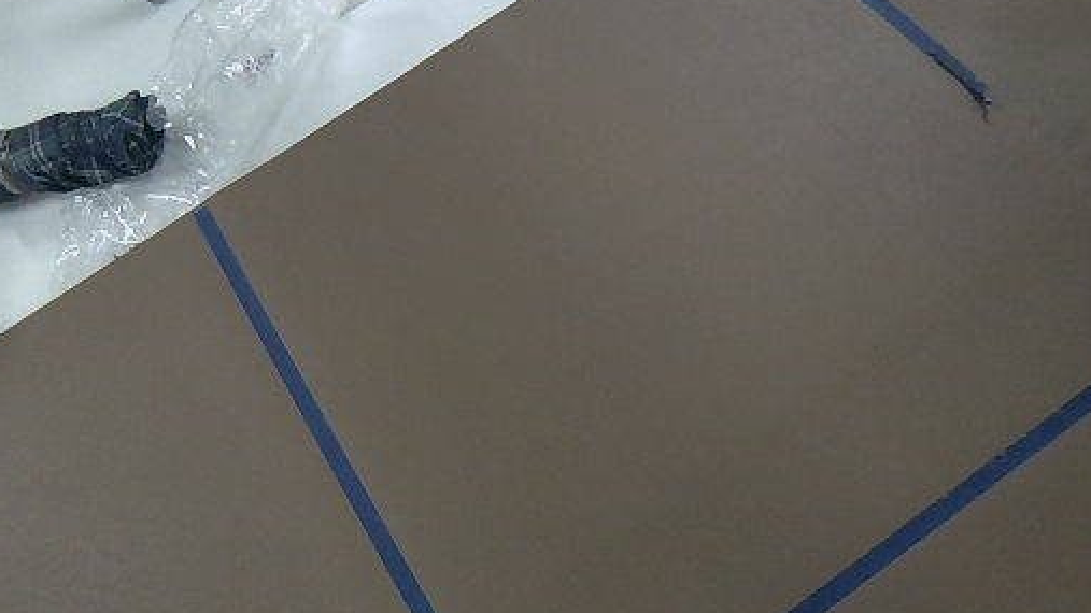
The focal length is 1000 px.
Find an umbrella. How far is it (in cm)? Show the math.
Pixel: (76, 149)
Opposite edges: (24, 128), (42, 192)
Span in the image = √((42 − 24)² + (192 − 128)²) = 66 px
Actual span ≈ 4.9 cm
Distance from the camera = focal length × actual span / span in the image = 1000 × 4.9 / 66 = 74.2 cm
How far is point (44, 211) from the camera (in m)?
0.758
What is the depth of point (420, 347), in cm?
55.2
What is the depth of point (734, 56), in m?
0.597
